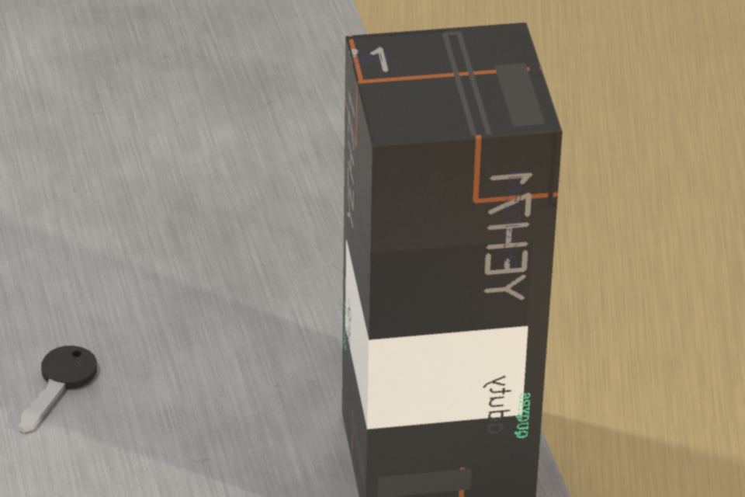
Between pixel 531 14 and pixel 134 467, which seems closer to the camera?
pixel 134 467

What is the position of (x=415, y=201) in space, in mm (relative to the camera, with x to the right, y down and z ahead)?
(15, -16, 968)

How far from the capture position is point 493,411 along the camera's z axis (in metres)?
1.038

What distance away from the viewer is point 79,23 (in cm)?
132.5

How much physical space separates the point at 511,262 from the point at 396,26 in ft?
1.174

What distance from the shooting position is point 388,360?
1014mm

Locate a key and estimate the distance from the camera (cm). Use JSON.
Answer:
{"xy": [60, 377], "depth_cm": 112.7}

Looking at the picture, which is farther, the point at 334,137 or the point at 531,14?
the point at 531,14

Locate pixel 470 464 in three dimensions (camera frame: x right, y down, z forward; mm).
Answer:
(37, 82, 1054)

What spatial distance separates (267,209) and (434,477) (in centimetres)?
20.6

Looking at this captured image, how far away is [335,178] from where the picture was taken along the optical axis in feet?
4.054

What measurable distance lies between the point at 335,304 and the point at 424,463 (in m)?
0.137

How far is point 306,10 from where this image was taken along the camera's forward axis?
133.6cm

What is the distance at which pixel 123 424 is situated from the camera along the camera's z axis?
111.2cm

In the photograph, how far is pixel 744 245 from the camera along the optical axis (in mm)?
1206

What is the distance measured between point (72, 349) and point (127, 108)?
170mm

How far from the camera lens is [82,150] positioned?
124.9 centimetres

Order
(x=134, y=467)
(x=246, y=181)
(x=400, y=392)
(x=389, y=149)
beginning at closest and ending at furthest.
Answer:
(x=389, y=149)
(x=400, y=392)
(x=134, y=467)
(x=246, y=181)
